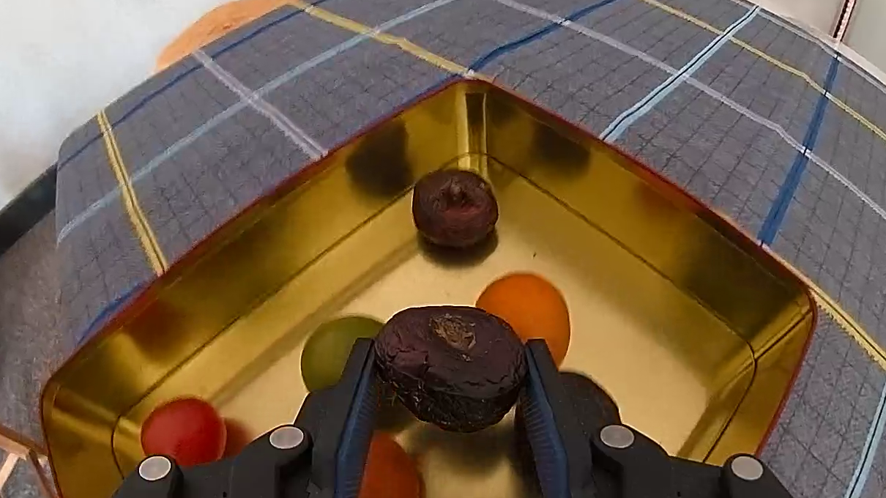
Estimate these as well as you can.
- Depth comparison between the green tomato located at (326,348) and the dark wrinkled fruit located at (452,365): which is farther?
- The green tomato.
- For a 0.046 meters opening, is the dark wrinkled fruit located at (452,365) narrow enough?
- Yes.
